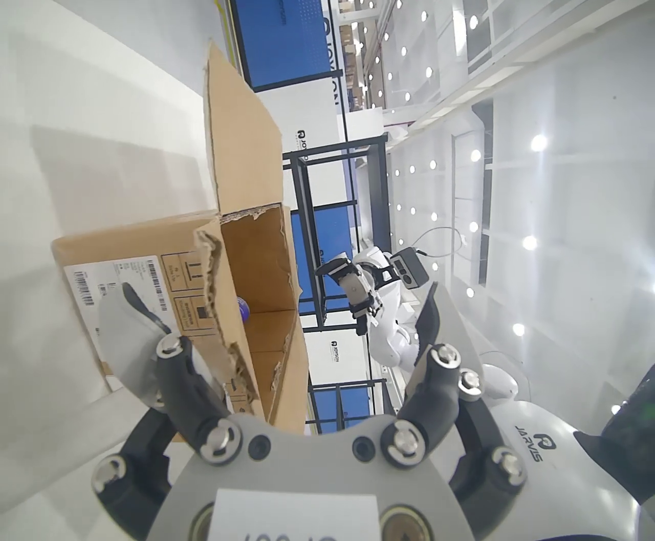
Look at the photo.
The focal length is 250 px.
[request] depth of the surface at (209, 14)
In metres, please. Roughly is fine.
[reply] 2.1 meters.
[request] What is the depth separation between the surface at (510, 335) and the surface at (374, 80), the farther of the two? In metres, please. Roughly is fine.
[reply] 0.8 meters.
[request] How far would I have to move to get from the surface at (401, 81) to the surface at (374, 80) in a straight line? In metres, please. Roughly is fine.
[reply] 0.6 meters.
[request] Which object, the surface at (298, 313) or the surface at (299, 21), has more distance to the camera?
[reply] The surface at (299, 21).
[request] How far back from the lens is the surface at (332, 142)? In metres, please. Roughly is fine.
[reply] 2.8 meters.
